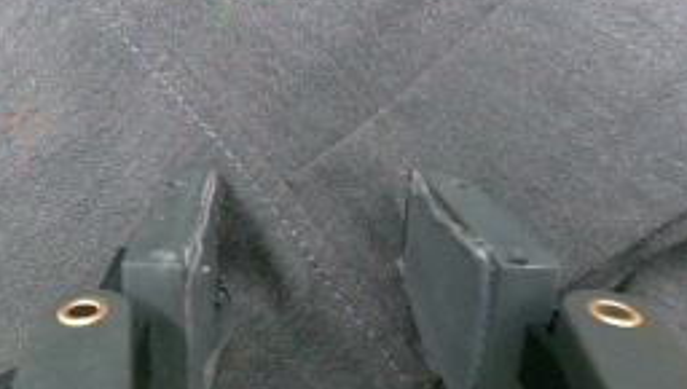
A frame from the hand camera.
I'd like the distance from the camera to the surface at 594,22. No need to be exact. The surface at 594,22 sits about 5 inches away.
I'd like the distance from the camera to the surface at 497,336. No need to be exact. The surface at 497,336 sits about 3 inches away.
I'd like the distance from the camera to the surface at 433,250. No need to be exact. The surface at 433,250 sits about 4 inches away.
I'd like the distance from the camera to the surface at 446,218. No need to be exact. The surface at 446,218 sits about 3 inches away.
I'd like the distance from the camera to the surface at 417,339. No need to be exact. The surface at 417,339 sits about 4 inches away.
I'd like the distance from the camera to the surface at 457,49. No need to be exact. The surface at 457,49 sits about 5 inches away.
